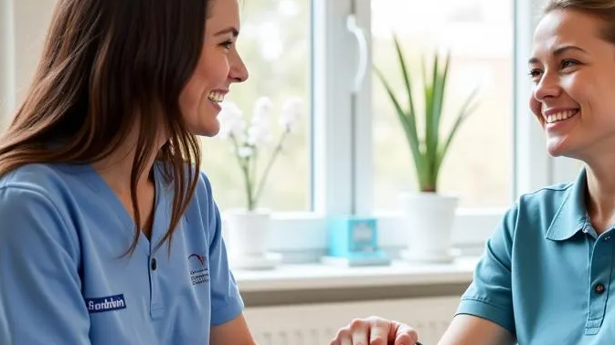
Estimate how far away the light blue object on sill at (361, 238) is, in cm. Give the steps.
Opposite edges: (324, 259), (390, 259)
Actual size ≈ 16.4 cm
Size in the image = 390 − 324 = 66 px
Focal length ≈ 1300 px
Depth = focal length × actual size ÷ size in the image = 1300 × 16.4 ÷ 66 = 323.0 cm
